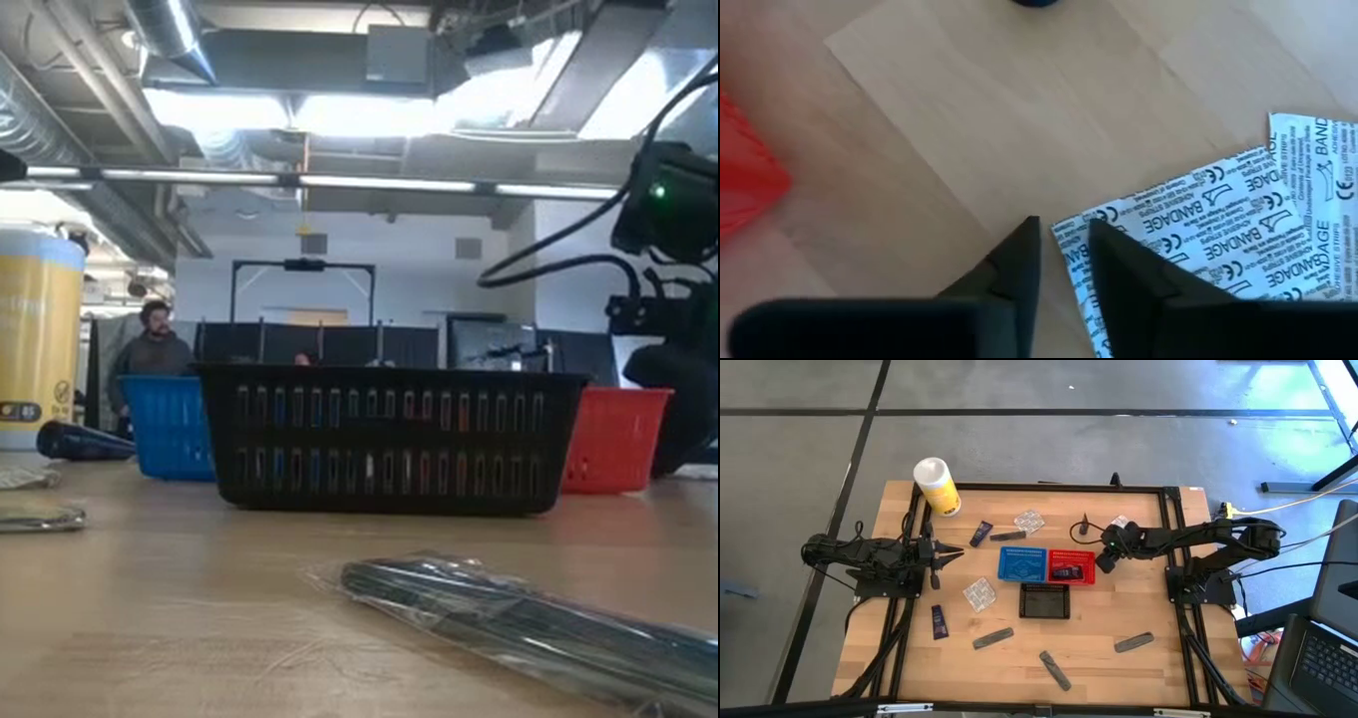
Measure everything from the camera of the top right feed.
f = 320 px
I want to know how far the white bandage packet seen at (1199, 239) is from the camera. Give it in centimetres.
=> Roughly 10.9cm from the viewpoint.
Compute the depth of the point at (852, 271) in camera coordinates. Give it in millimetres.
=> Maybe 94mm.
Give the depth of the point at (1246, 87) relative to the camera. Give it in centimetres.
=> It's roughly 12.0cm from the lens.
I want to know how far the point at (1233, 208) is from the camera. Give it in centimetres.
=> Its depth is about 11.2cm.
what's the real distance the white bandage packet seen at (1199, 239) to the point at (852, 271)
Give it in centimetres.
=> My estimate is 11.1cm.
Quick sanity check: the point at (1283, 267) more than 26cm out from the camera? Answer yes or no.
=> No
